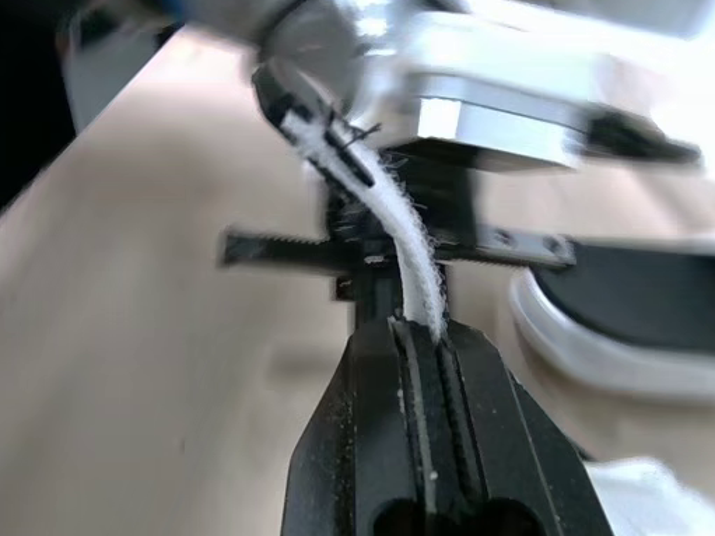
What distance is there between the point at (91, 189) and the point at (609, 374)?
Options: 5.9 centimetres | 25.4 centimetres | 52.9 centimetres | 12.2 centimetres
25.4 centimetres

What distance separates the point at (701, 402) from the point at (95, 307)?
Options: 42.2 centimetres | 66.0 centimetres | 27.0 centimetres | 17.2 centimetres
27.0 centimetres

whether the point at (558, 107) is farther from the viewer than the point at (609, 374)
Options: No | Yes
No

Which lies at a shorter distance from the camera: the point at (536, 405) or the point at (701, 402)?
Options: the point at (536, 405) | the point at (701, 402)
the point at (536, 405)

Say the depth of the point at (91, 189).
Options: 13.4 centimetres | 27.4 centimetres | 19.2 centimetres | 9.4 centimetres
27.4 centimetres

How far would I have to move to get from the point at (238, 391) to the point at (536, 405) in a straight line?
Options: 15.7 centimetres | 47.8 centimetres | 22.7 centimetres | 33.0 centimetres
15.7 centimetres

Depth of the point at (95, 307) from the viewer?
Options: 41.3 centimetres | 22.2 centimetres
22.2 centimetres

What's the distance from my viewpoint to the point at (238, 391)?
Options: 55.5 centimetres | 33.8 centimetres | 20.6 centimetres
20.6 centimetres

